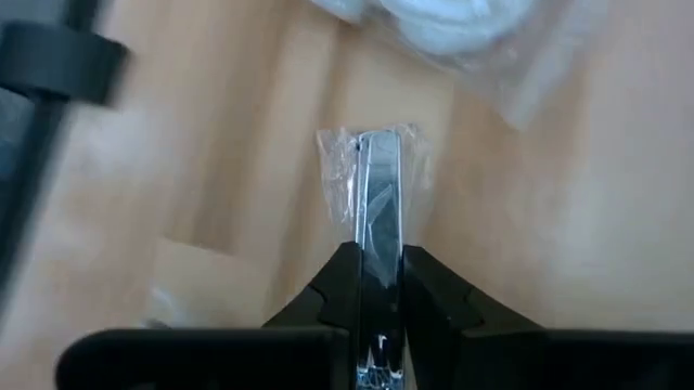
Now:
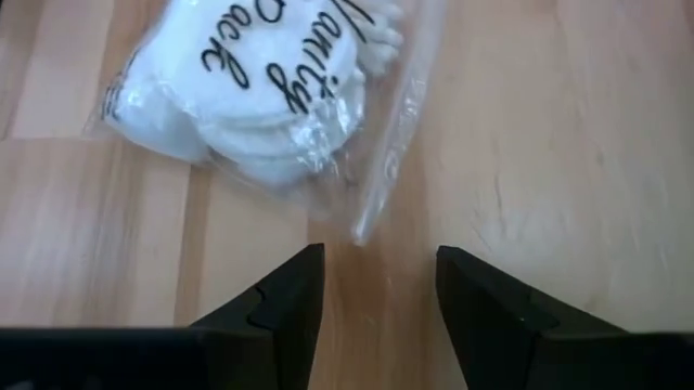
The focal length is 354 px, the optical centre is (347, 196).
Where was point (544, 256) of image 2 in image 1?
[674, 148]
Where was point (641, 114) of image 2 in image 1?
out of view
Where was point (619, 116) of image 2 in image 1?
out of view
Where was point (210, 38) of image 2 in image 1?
out of view
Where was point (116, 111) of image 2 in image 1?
out of view
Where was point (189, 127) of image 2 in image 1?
out of view
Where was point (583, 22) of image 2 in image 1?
out of view
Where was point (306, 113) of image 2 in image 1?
out of view
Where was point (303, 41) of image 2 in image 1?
out of view
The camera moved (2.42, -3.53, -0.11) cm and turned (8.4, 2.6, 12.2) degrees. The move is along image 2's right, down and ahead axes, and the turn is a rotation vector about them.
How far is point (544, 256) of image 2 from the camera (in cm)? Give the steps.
Same point in image 1: (674, 148)
Lens distortion: small
With the camera's turn undone = (674, 148) rotated by (-8.4, -2.6, -12.2) degrees = (628, 138)
Parallax in y = 138 - 256 = -118 px
Pixels from centre = 138 - 196 = -58 px
Depth = (focal length * move down - pixels from centre * move ahead) / parallax = (354 * (-3.53) - (-58) * (-0.11)) / (-118) = (-1249.62 - 6.38) / (-118) = -1256 / (-118) = 10.6 cm
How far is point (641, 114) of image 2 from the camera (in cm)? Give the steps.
Same point in image 1: out of view, so can't triangulate
Depth ≈ 11.2 cm
